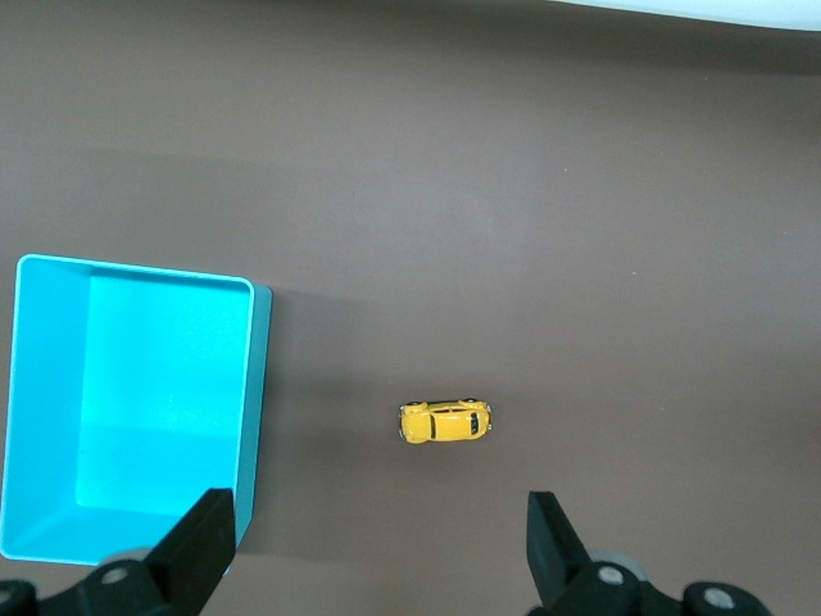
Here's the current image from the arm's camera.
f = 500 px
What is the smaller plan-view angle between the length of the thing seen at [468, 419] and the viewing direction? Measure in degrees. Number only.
86

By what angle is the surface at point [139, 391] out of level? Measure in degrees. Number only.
1

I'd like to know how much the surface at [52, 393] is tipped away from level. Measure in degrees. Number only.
88

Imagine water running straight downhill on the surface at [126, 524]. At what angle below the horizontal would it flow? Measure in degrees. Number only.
85

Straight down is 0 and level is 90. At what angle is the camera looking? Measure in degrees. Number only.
3

